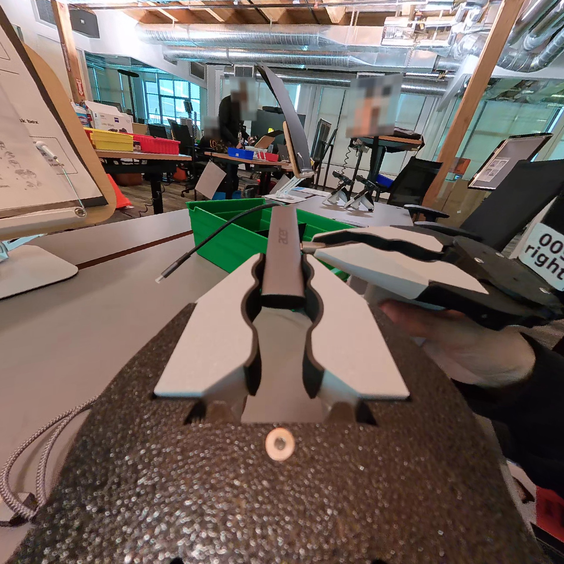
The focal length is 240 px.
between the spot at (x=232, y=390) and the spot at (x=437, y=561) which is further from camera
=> spot at (x=232, y=390)
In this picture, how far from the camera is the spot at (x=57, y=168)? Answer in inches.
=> 12.2
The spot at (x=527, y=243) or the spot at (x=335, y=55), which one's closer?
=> spot at (x=527, y=243)
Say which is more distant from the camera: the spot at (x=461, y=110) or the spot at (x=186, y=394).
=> spot at (x=461, y=110)
